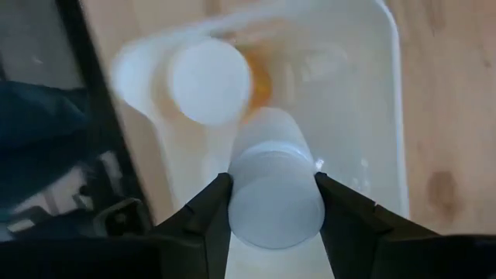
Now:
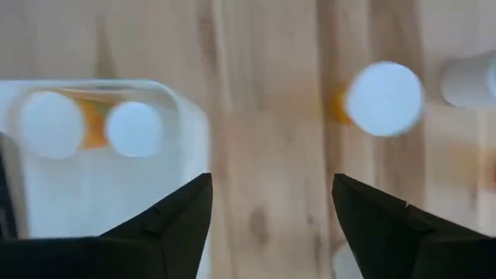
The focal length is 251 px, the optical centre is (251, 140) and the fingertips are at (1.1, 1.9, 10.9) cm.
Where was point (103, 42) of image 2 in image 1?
[212, 4]
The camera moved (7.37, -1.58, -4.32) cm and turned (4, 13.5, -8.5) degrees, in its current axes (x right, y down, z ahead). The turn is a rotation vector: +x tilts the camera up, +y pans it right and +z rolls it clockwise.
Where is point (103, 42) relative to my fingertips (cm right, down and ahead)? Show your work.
In image 1: (212, 4)
Lens distortion: small
Without the rotation = (212, 4) rotated by (-4, -13.5, 8.5) degrees = (171, 10)
Disparity in x = 171 - 103 = 68 px
Pixels from centre = 171 - 251 = -80 px
Depth = (focal length * move right - pixels from centre * move ahead) / disparity = (251 * 7.37 - (-80) * (-4.32)) / 68 = (1849.87 - 345.6) / 68 = 1504.27 / 68 = 22.1 cm
Right of the camera: about -13.2 cm
Down from the camera: about -8.8 cm
Offset = (right, down, depth) - fingertips = (-13.2, -8.8, 22.1) - (1.1, 1.9, 10.9) = (-14.3, -10.7, 11.2) cm
Is that point where the fingertips would close? no
